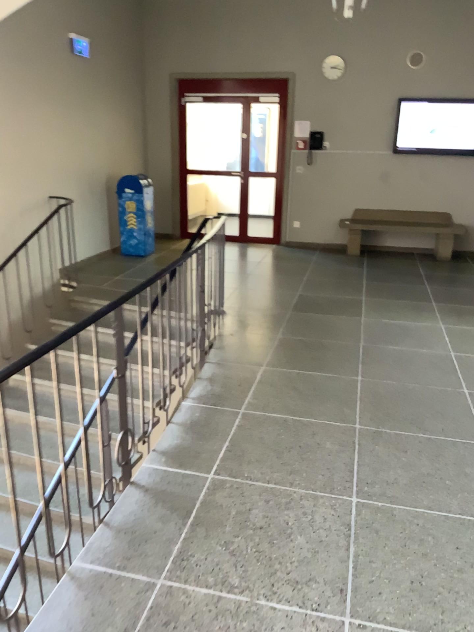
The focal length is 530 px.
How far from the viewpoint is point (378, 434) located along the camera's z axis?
298 cm

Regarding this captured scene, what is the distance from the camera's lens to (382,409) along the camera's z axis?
3.25 m

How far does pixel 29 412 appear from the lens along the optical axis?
2805 millimetres

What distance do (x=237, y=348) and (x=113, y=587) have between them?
95.0 inches

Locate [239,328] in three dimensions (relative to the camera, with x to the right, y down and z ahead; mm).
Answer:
(31, 170, 4660)

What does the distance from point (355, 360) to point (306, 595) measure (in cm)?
226

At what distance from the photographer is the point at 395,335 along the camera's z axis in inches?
177

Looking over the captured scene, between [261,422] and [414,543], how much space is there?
1.14 meters

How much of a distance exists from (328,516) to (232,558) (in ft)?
1.60

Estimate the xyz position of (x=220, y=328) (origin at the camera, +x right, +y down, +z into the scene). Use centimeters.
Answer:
(-14, 17, 466)

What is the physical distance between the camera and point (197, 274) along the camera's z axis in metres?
4.03

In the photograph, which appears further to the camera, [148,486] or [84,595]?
[148,486]

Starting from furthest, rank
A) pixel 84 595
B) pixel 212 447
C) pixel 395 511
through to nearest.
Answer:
1. pixel 212 447
2. pixel 395 511
3. pixel 84 595

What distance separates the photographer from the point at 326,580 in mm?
1983

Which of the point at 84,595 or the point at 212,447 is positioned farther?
the point at 212,447

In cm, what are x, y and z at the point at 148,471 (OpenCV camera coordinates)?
(-43, 80, 262)

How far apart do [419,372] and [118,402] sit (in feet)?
7.25

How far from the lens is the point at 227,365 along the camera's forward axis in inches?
152

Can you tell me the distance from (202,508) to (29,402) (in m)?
1.07

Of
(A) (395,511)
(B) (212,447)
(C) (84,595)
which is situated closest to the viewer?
(C) (84,595)

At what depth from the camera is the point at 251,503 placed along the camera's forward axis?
240 centimetres

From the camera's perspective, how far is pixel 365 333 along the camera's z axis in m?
4.55

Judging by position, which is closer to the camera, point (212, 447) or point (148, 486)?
point (148, 486)
